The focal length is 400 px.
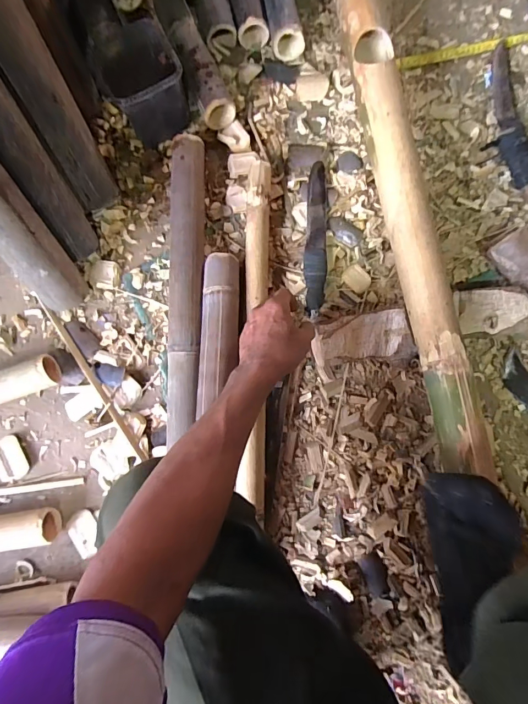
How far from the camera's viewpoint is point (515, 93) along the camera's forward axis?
686 millimetres

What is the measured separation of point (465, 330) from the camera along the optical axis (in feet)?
1.902

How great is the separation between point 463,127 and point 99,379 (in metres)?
0.740

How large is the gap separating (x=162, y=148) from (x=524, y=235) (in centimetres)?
59.7

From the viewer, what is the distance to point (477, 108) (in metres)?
0.682

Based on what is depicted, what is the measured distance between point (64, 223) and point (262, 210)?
29.8 cm

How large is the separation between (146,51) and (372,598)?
34.85 inches

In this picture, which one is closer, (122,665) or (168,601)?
(122,665)

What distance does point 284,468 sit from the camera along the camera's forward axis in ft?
1.984

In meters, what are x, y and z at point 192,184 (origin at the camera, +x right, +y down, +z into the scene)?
(-0.115, -0.267, 0.633)

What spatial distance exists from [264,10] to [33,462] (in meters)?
0.831

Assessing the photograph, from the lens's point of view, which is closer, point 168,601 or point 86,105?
point 168,601

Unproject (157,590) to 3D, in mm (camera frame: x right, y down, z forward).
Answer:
(-79, 179, 296)

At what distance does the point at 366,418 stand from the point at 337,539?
0.604ft

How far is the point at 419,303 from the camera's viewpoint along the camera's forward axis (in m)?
0.548

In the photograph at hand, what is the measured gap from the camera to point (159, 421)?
0.627 m

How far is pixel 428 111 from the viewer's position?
0.687 m

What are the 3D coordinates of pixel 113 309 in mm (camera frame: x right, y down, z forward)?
(-249, -70, 655)

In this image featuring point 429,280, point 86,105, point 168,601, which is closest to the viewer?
point 168,601

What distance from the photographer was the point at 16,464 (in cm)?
61.8

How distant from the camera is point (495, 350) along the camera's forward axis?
0.626m

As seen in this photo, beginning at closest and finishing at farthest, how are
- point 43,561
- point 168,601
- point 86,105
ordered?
1. point 168,601
2. point 43,561
3. point 86,105

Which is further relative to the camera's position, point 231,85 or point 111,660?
point 231,85
